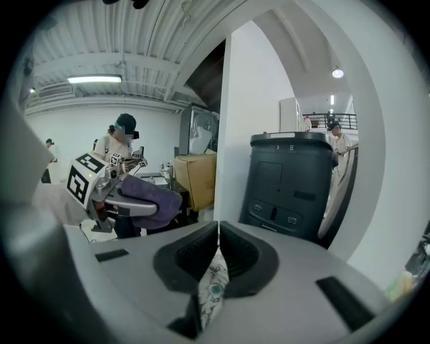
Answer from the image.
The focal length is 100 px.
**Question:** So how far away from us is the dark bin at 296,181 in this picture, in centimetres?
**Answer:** 46.2

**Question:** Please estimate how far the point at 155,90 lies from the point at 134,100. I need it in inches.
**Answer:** 27.8

